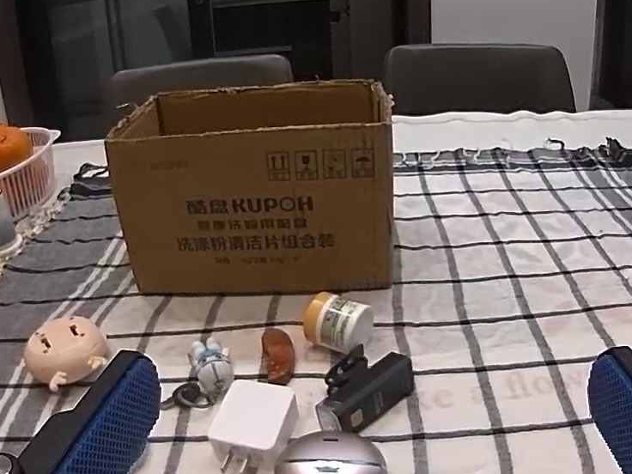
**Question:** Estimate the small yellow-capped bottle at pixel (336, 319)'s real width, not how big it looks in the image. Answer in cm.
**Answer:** Approximately 5.2 cm.

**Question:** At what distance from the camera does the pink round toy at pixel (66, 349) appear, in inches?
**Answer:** Roughly 13.0 in.

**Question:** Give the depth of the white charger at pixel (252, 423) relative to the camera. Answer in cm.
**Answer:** Estimated at 29.7 cm.

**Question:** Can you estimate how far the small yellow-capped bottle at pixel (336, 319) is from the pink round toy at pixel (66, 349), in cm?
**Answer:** Roughly 20.2 cm.

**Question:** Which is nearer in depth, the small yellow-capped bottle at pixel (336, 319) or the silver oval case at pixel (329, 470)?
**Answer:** Pretty sure it's the silver oval case.

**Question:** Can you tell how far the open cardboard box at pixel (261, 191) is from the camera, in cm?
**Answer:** Around 40.2 cm.

